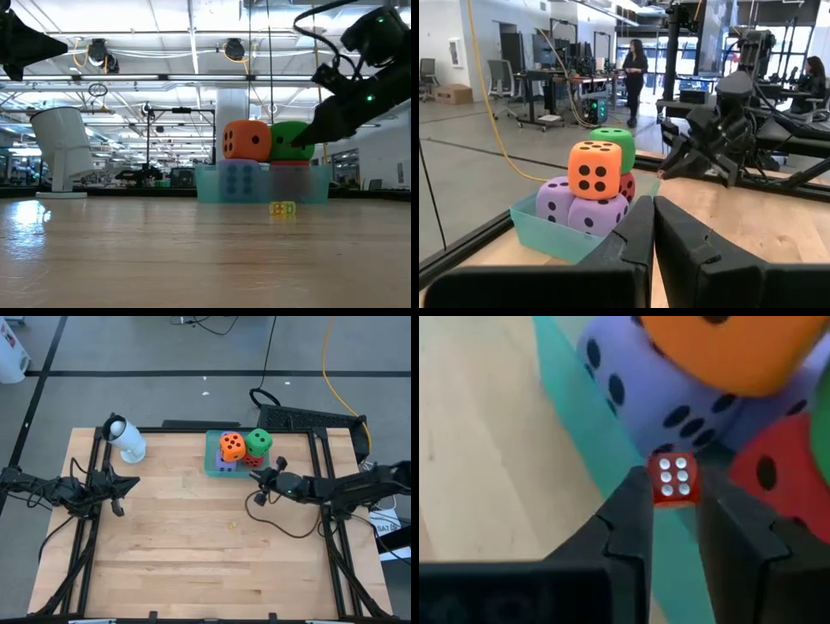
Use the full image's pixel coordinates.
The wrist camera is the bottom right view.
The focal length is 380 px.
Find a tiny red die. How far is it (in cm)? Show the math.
Location: (675, 478)
Endpoints: (670, 451), (675, 505)
Size in the image = √((675 − 670)² + (505 − 451)²) = 54 px
Physical size ≈ 1.5 cm
Depth = focal length × physical size / size in the image = 380 × 1.5 / 54 = 10.6 cm
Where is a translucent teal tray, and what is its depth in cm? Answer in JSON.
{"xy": [598, 428], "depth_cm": 19.9}
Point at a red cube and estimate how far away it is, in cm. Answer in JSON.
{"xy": [809, 497], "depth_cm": 15.9}
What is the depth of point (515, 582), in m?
0.03
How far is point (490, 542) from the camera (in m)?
0.19
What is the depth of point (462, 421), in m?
0.23
